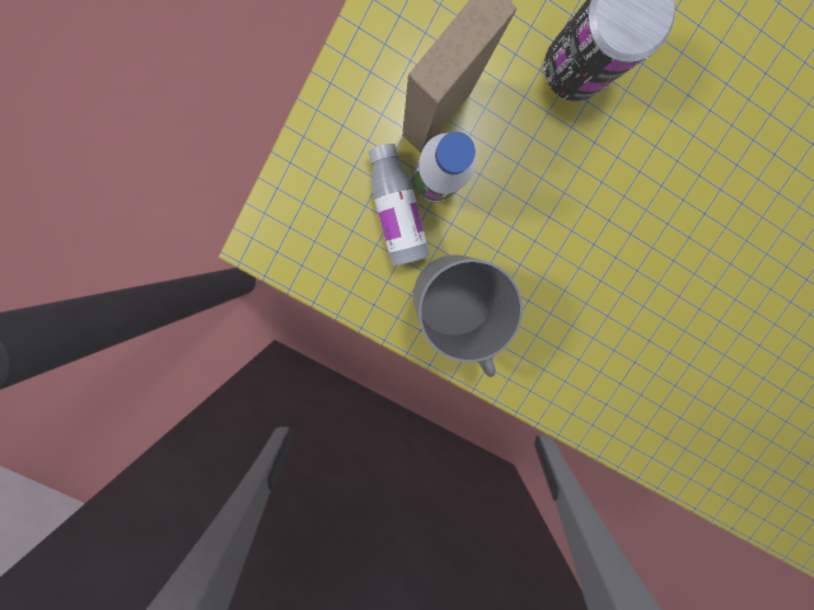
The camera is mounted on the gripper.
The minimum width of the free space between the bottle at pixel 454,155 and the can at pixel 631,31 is 13.3 cm.
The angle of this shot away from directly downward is 10 deg.
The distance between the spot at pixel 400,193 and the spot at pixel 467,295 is 14.2 cm.
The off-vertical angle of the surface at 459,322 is 90 deg.
